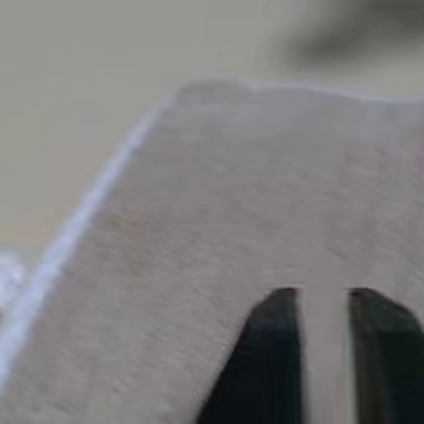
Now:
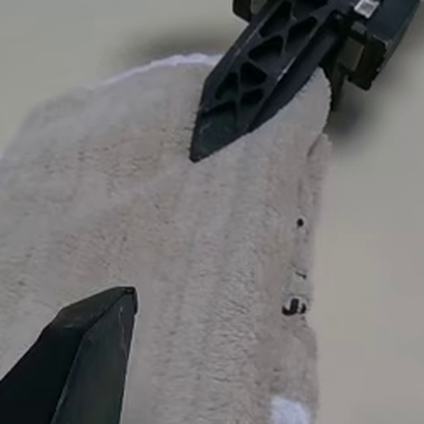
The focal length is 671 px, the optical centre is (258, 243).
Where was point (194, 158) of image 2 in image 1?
moved
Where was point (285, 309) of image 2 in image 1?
moved
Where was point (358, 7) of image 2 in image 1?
moved
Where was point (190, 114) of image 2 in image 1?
moved
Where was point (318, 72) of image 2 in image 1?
moved
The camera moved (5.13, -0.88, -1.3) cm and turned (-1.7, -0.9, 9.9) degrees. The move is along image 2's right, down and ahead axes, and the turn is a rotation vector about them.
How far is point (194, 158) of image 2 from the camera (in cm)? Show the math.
Same point in image 1: it moved, so can't triangulate
Estimated depth ~ 24.8 cm
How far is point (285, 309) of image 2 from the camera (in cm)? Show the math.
Same point in image 1: it moved, so can't triangulate
Estimated depth ~ 21.4 cm
